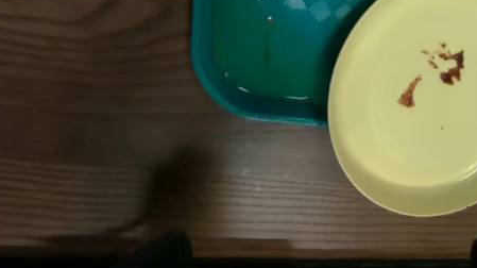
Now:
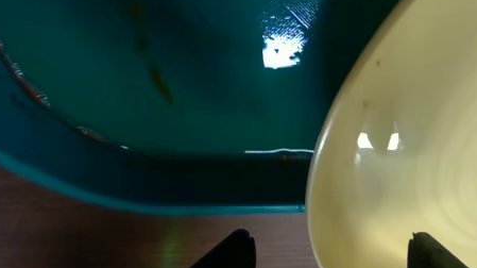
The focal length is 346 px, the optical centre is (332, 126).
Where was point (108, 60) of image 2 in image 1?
[251, 42]
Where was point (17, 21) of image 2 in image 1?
[225, 22]
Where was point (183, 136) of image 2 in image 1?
[267, 85]
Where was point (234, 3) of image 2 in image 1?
[305, 24]
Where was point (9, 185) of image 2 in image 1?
[163, 112]
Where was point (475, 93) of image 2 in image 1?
[391, 65]
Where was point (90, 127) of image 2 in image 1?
[228, 74]
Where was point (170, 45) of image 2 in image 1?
[277, 38]
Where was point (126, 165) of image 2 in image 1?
[238, 96]
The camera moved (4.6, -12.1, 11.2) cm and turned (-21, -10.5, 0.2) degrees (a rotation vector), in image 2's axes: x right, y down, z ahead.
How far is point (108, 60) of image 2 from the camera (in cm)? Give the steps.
Match in image 1: (251, 42)
Lens distortion: small
Without the rotation = (251, 42) rotated by (21, 10.5, -0.2) degrees = (308, -108)
Disparity in x = 308 - 108 = 200 px
Pixels from centre = 308 - 332 = -24 px
Depth = (focal length · move right - pixels from centre · move ahead) / disparity = (346 · 4.6 - (-24) · 11.2) / 200 = (1591.6 - (-268.8)) / 200 = 1860.4 / 200 = 9.3 cm
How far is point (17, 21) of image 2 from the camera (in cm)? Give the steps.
Match in image 1: (225, 22)
Lens distortion: small
Without the rotation = (225, 22) rotated by (21, 10.5, -0.2) degrees = (277, -132)
Disparity in x = 277 - 17 = 260 px
Pixels from centre = 277 - 332 = -55 px
Depth = (focal length · move right - pixels from centre · move ahead) / disparity = (346 · 4.6 - (-55) · 11.2) / 260 = (1591.6 - (-616)) / 260 = 2207.6 / 260 = 8.5 cm
